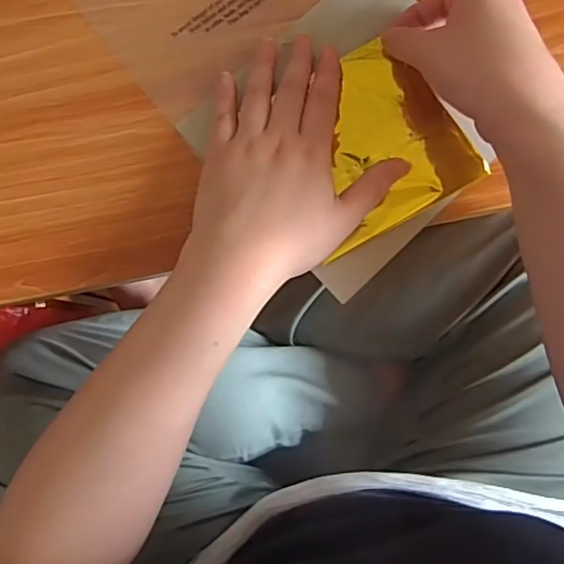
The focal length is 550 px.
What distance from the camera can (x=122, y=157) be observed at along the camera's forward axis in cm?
35.7

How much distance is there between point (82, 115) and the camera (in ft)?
1.17

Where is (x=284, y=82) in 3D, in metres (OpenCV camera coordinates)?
(0.000, -0.135, 0.356)

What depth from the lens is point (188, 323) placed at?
31.3 cm

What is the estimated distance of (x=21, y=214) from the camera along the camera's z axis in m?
0.35

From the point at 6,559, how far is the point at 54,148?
0.805ft

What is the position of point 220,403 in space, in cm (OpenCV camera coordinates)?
(-6.1, 10.9, 53.6)

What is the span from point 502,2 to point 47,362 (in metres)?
0.43

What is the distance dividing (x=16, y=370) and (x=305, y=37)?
13.85 inches

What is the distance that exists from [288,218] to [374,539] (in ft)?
0.64

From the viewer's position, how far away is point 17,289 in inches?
13.70

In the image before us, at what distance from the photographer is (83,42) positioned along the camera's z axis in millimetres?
358

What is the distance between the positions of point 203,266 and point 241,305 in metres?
0.03

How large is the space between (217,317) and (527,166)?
187 millimetres

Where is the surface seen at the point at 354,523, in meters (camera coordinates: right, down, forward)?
(0.044, 0.152, 0.385)

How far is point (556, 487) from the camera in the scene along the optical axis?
1.647 ft

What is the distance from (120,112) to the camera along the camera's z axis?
0.36 m

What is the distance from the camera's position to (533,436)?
0.51 metres
